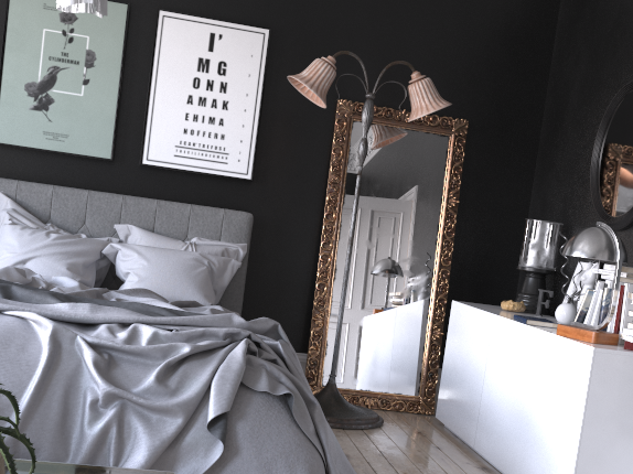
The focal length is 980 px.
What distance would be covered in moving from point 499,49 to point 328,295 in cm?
223

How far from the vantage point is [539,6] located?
24.2ft

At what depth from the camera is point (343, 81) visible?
23.6 ft

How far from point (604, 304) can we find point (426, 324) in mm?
2274

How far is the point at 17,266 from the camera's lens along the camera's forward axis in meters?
6.16

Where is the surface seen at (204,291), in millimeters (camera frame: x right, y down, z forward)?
(-718, 354, 6337)

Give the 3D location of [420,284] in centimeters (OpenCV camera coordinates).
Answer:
(77, 35, 717)

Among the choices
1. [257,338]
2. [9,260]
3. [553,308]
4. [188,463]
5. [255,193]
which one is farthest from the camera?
[255,193]

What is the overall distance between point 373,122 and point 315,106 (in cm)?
43

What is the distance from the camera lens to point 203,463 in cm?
418

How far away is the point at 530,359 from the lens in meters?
5.16

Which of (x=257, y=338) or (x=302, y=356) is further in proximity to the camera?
(x=302, y=356)

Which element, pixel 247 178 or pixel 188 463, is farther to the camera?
pixel 247 178

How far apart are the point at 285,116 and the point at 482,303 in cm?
203

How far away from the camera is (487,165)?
735cm

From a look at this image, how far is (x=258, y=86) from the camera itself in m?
7.05

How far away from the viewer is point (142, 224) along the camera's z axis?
6.84 metres

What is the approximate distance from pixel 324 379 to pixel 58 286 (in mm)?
2167

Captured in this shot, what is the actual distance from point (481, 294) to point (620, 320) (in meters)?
2.52

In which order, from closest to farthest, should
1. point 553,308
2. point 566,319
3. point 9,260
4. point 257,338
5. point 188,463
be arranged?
point 188,463
point 257,338
point 566,319
point 9,260
point 553,308

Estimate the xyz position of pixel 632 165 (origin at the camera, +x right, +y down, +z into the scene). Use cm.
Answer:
(185, -42, 570)

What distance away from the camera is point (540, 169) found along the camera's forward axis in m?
7.28
